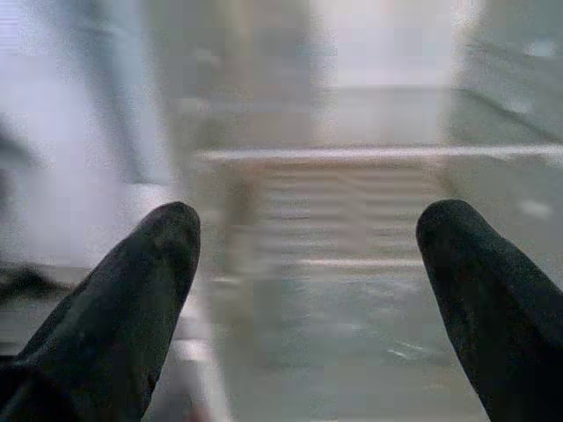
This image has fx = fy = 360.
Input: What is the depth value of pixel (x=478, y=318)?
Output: 71 mm or so.
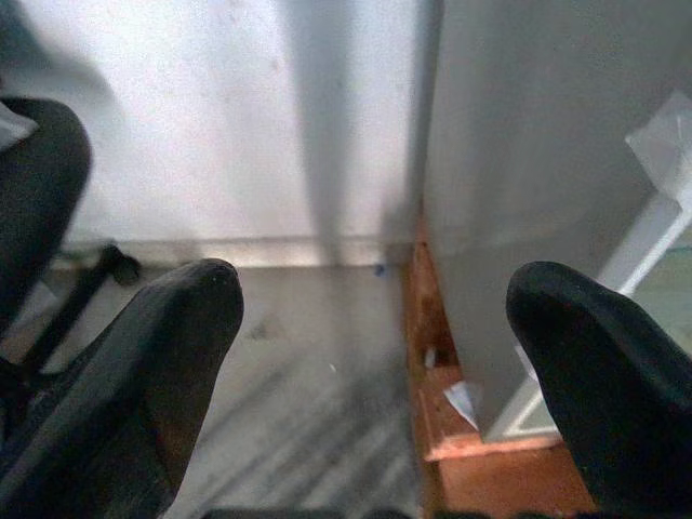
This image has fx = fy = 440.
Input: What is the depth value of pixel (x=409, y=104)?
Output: 662 mm or so.
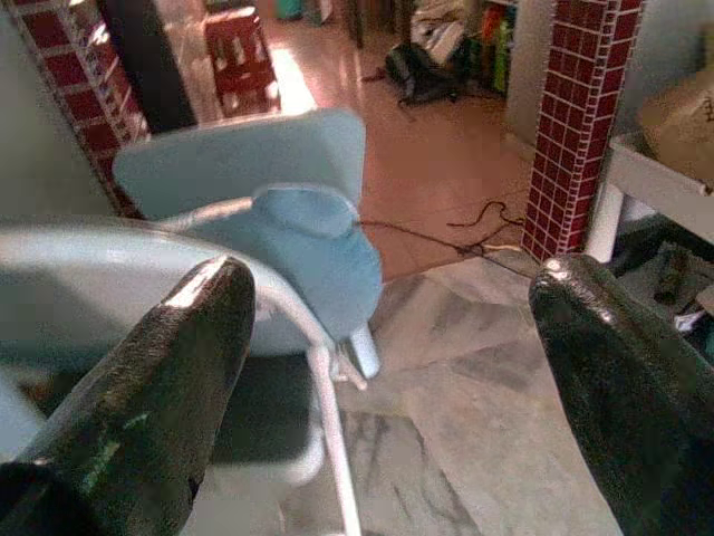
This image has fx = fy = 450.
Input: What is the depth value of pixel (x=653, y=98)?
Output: 835 mm or so.
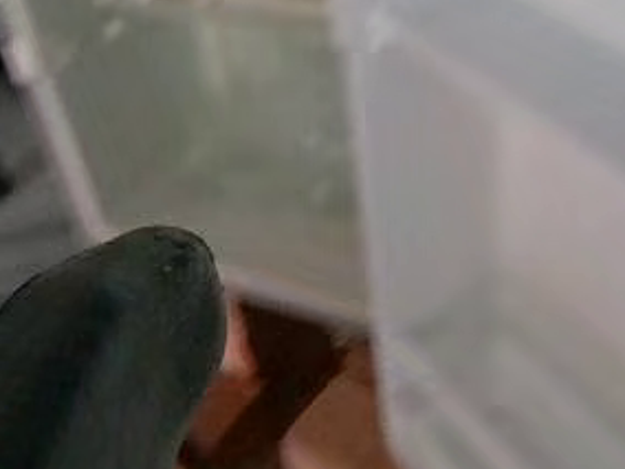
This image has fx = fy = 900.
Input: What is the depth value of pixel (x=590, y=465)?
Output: 518 mm or so.
